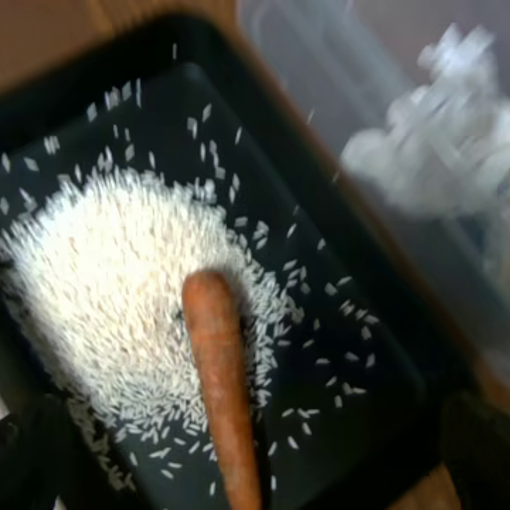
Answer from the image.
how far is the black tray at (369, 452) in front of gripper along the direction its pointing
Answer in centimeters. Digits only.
10.4
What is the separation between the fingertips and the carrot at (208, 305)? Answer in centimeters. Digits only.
13.4
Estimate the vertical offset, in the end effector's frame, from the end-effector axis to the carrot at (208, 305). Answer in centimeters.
down 5.0
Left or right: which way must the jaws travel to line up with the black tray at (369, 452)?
right
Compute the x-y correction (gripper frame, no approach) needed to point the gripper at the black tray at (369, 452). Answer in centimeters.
right 6.3; down 13.0
